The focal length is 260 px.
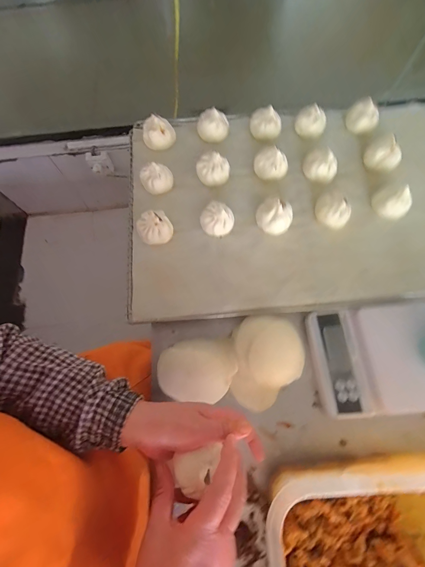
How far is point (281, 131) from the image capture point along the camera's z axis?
1.640 ft

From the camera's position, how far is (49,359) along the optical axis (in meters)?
0.285

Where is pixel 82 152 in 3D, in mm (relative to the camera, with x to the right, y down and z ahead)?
(-534, -539, 1057)

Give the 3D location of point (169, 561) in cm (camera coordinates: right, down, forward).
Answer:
(-3.4, 21.5, 19.9)

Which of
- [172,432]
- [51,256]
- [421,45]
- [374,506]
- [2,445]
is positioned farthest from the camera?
[51,256]

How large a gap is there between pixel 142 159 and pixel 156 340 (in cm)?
34.8

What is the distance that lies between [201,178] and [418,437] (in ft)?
1.699

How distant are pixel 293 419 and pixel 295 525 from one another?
0.117 metres

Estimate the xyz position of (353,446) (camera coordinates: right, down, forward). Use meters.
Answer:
(0.205, 0.236, 0.373)

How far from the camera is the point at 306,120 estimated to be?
1.557ft

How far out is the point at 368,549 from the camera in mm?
304

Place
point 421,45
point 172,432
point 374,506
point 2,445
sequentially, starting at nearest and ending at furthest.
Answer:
1. point 2,445
2. point 172,432
3. point 374,506
4. point 421,45

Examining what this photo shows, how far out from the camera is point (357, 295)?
0.396 meters

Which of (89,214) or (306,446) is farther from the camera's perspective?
(89,214)

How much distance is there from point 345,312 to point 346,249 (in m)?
0.103

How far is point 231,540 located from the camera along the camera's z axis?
0.216m

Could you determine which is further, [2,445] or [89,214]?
[89,214]

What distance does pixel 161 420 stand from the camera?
0.259m

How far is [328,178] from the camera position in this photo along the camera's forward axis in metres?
0.448

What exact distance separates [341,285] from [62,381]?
0.395m

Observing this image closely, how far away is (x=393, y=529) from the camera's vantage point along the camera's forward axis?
31.8cm

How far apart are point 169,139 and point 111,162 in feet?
2.352
